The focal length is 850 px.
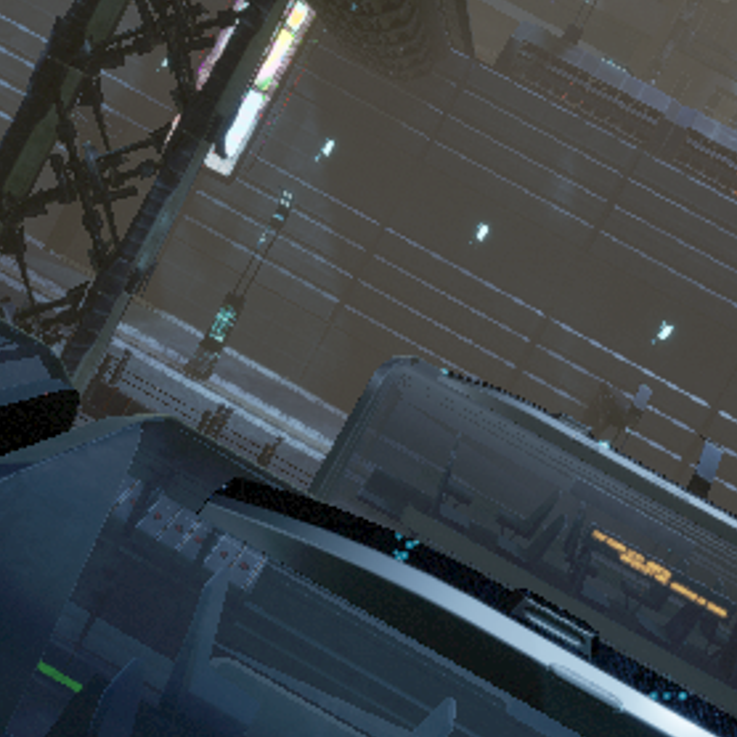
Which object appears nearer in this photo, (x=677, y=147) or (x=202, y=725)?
(x=202, y=725)

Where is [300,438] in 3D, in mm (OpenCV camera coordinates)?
(-1659, 1736, 23229)

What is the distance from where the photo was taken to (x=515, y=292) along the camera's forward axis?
26962 millimetres

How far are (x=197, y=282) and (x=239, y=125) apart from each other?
13196 mm

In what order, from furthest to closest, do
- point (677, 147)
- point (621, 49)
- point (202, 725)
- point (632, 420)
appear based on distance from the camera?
point (621, 49) → point (677, 147) → point (632, 420) → point (202, 725)

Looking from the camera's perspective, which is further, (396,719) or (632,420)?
(632,420)

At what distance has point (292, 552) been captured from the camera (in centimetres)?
425

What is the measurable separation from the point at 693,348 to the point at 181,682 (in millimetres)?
23917

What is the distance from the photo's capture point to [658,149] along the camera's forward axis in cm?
2566

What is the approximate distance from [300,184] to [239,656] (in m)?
19.2

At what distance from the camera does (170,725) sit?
554 centimetres

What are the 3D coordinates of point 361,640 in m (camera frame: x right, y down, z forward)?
(-0.01, 3.08, 10.25)

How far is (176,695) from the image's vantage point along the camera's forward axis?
202 inches

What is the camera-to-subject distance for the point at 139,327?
25476mm

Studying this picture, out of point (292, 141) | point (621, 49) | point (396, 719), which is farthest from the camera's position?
point (621, 49)

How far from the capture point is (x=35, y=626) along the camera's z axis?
5.82 meters

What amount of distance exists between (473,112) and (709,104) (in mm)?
17431

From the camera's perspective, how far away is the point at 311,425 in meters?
24.9

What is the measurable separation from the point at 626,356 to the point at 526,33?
11.0 m

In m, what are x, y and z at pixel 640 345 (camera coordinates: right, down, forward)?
(8.75, -0.81, 26.30)

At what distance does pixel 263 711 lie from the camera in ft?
19.2

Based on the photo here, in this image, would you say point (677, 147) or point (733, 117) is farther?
point (733, 117)

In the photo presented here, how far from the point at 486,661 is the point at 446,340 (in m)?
23.2
